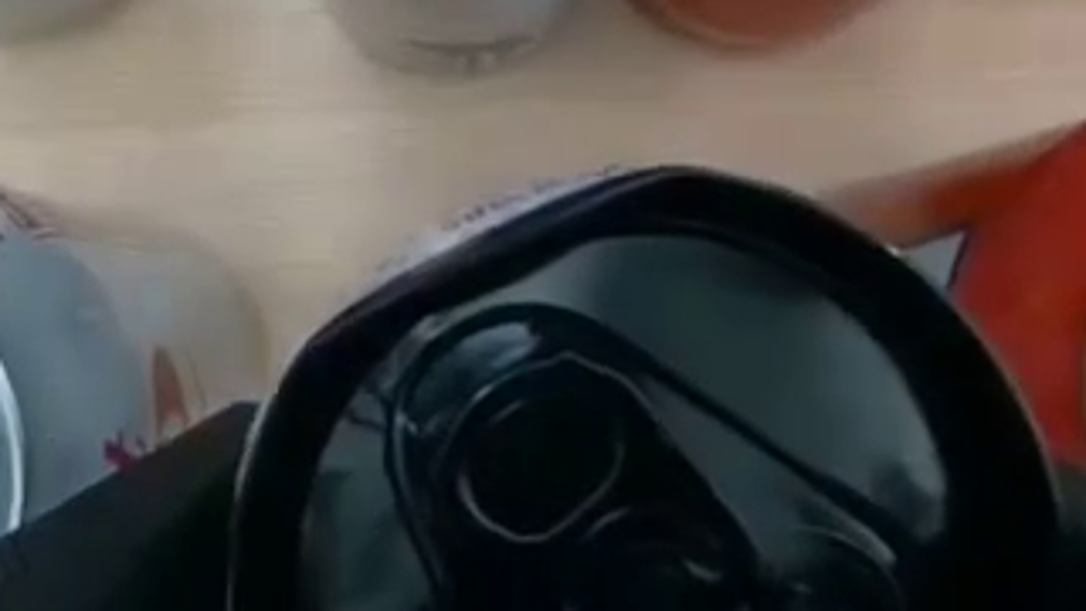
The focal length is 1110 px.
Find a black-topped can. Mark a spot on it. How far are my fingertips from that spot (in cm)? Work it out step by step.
Where the fingertips would meet: at (593, 440), depth: about 10.9 cm
Black-topped can: at (643, 521), depth: about 8.3 cm
Forward = object depth - fingertip depth = 8.3 - 10.9 = -2.6 cm
Right of the fingertips: about 0.1 cm
Down from the fingertips: about 0.2 cm
Distance = sqrt(forward^2 + right^2 + down^2) = sqrt((-2.6)^2 + 0.1^2 + 0.2^2) = 2.6 cm
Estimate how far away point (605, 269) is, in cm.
8.5
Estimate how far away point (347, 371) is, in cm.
8.6
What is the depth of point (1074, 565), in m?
0.077
